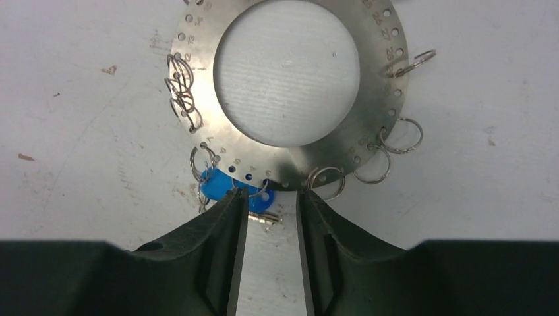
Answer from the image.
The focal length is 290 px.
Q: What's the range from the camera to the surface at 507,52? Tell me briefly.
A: Looks like 15.6 cm.
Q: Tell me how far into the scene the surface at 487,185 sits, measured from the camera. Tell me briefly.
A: Depth: 16.7 cm.
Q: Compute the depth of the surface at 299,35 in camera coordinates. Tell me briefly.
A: 16.8 cm.
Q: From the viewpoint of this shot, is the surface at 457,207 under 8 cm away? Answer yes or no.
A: no
